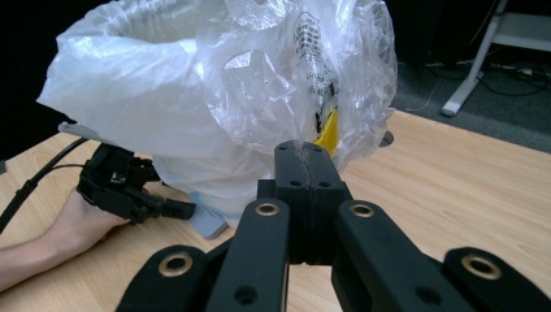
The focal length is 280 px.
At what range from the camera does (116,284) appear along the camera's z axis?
0.332 m

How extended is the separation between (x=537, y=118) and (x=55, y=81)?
5.944ft

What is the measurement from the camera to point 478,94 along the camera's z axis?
1521 millimetres

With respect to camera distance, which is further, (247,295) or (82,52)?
(82,52)

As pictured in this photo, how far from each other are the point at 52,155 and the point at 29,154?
56 millimetres

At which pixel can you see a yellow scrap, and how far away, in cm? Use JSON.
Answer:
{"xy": [329, 130], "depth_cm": 13.1}

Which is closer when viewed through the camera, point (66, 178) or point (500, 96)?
point (66, 178)

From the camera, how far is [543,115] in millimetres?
1350

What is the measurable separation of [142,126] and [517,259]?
387 mm

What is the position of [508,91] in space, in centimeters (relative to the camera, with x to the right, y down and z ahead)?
(125.9, -34.5, 150.9)

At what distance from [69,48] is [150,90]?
5.3 centimetres

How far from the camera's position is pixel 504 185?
1.193 feet

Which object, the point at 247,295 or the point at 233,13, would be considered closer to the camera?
the point at 247,295

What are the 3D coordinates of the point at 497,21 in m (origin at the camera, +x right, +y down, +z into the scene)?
(1.075, -0.650, 1.358)

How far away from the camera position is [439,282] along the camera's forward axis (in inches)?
2.01

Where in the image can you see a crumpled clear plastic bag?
(293,78)

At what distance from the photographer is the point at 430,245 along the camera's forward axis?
1.049 ft

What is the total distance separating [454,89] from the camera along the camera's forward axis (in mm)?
1578

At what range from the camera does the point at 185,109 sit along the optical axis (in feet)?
0.621
